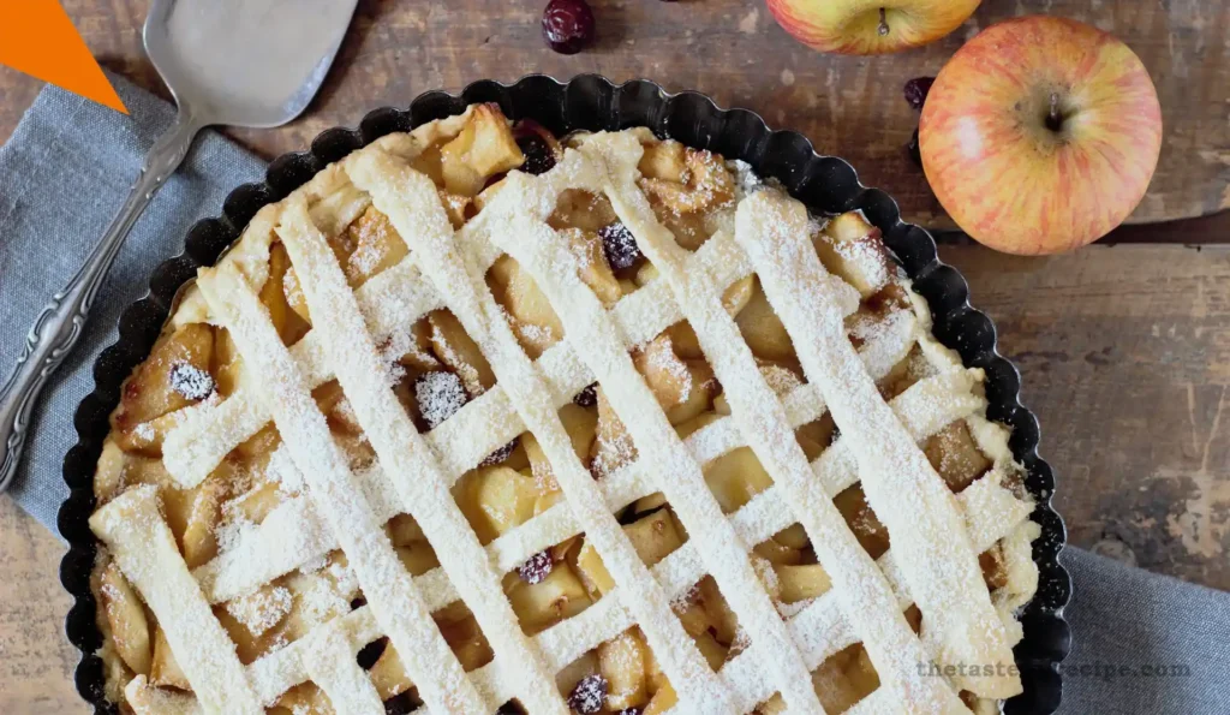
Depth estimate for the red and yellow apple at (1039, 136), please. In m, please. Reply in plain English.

I'd say 0.457 m.

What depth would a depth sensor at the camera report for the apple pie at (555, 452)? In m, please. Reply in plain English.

It's roughly 0.435 m from the lens.

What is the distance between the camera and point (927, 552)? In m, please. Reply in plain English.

The depth is 0.440 m.

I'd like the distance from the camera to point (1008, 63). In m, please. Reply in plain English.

0.461 m from the camera.

